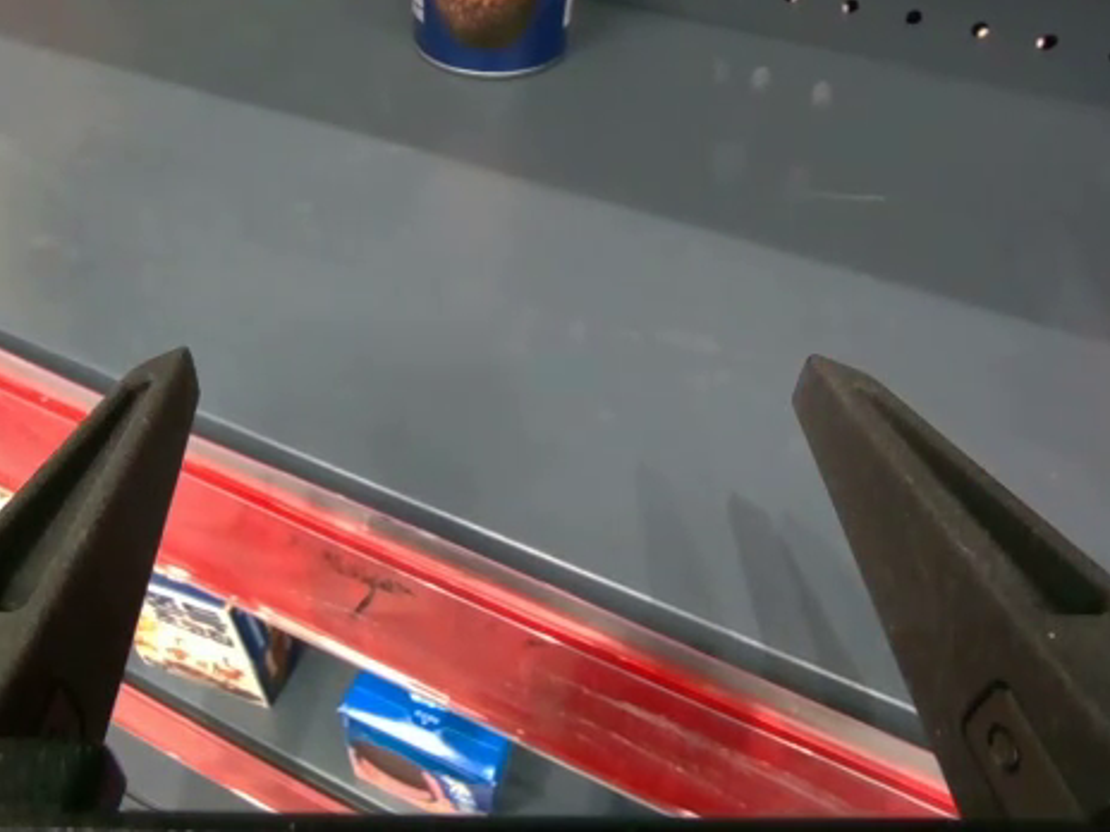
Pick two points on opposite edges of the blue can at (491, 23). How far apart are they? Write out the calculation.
True span ≈ 5.6 cm
Edges: (415, 23), (568, 23)
Span in pixels = 568 − 415 = 153 px
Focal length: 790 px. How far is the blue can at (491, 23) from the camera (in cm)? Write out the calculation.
Distance from the camera = focal length × true span ÷ span in pixels = 790 × 5.6 ÷ 153 = 28.9 cm
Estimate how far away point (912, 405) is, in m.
0.196
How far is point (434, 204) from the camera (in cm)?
24.6
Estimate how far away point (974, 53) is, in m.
0.298
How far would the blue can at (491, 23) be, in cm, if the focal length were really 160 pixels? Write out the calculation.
Distance from the camera = focal length × true span ÷ span in pixels = 160 × 5.6 ÷ 153 = 5.9 cm
